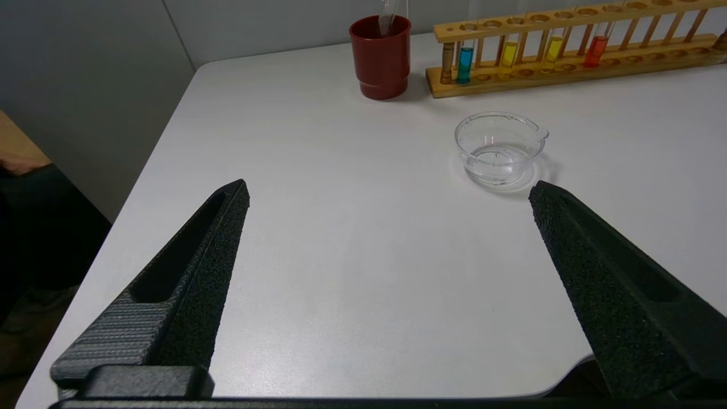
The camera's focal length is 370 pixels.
Input: Can you tell me whether the spot at pixel x=718, y=138 or the spot at pixel x=30, y=118 is closer to the camera?
Output: the spot at pixel x=718, y=138
Input: Find the distance between the spot at pixel x=289, y=250 and the camera. Give it in mm.
Output: around 352 millimeters
Input: Give the range difference of the spot at pixel x=284, y=101 relative to the spot at pixel x=446, y=370. Give it in mm.
Output: around 274 millimeters
Input: Camera distance of the spot at pixel x=320, y=31? Give it in mm.
Output: around 659 millimeters
Input: For this image, determine the depth of the spot at pixel x=494, y=262. Give it in mm.
Output: around 319 millimeters
